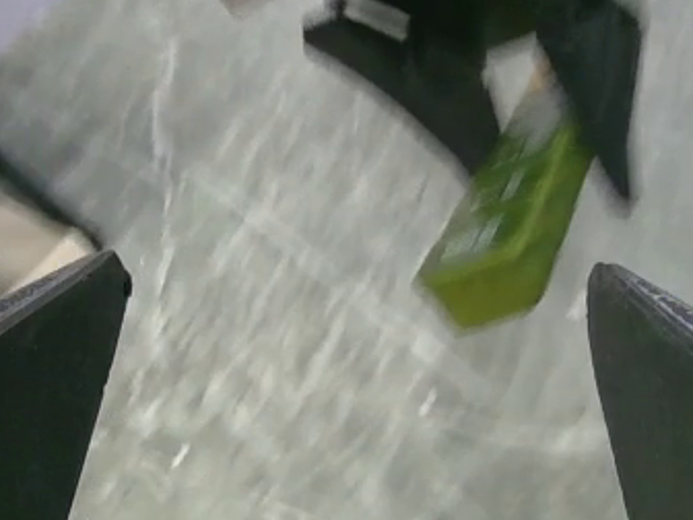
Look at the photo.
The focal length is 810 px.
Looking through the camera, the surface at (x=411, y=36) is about 287 mm away.
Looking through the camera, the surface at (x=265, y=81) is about 684 mm away.
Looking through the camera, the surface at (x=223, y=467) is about 460 mm away.
